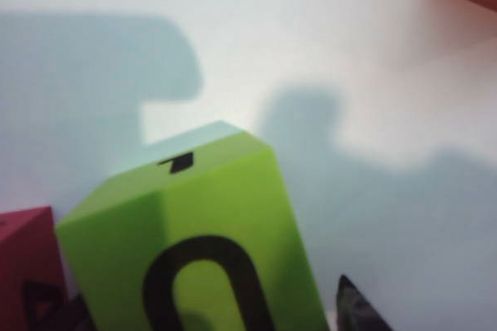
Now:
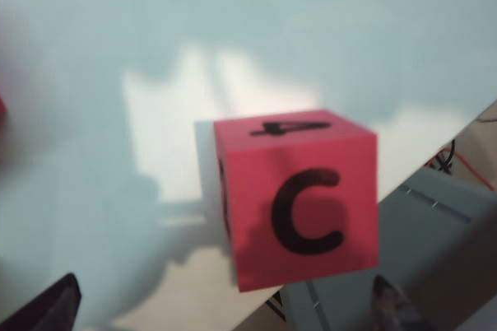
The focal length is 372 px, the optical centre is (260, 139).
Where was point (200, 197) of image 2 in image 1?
out of view
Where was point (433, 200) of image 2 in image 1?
out of view
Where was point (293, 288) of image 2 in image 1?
out of view
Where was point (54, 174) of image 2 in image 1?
out of view
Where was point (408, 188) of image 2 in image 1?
out of view
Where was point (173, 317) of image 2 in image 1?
out of view
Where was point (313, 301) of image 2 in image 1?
out of view
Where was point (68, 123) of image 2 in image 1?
out of view
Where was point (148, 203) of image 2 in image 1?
out of view
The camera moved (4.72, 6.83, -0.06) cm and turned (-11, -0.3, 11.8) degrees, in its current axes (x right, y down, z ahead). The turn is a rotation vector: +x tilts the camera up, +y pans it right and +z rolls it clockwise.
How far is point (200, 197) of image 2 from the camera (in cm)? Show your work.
Same point in image 1: out of view, so can't triangulate
Depth ~ 16.9 cm
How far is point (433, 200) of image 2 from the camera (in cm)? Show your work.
Same point in image 1: out of view, so can't triangulate
Depth ~ 52.2 cm
